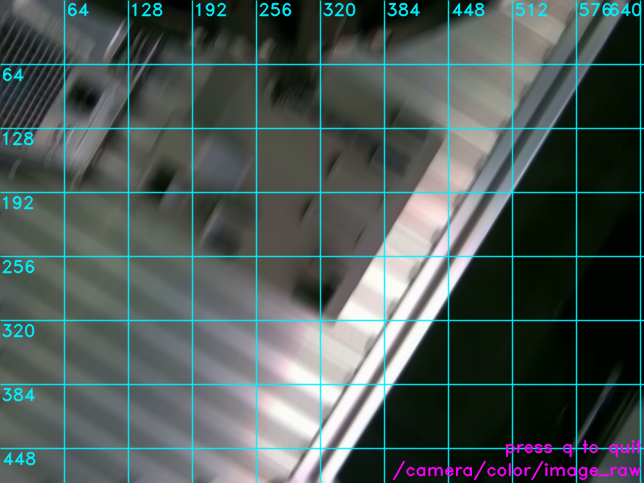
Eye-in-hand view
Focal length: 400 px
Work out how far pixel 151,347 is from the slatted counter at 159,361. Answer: 1.6 cm
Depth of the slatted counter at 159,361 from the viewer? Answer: 38.4 cm
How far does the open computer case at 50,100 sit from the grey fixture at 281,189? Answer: 19.6 cm
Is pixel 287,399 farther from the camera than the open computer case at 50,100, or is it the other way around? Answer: pixel 287,399
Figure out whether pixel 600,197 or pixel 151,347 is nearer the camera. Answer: pixel 151,347
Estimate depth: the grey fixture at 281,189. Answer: 36.9 cm
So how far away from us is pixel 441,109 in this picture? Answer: 37.2 cm
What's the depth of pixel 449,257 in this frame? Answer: 37.9 cm
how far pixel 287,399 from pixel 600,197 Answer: 117.0 cm
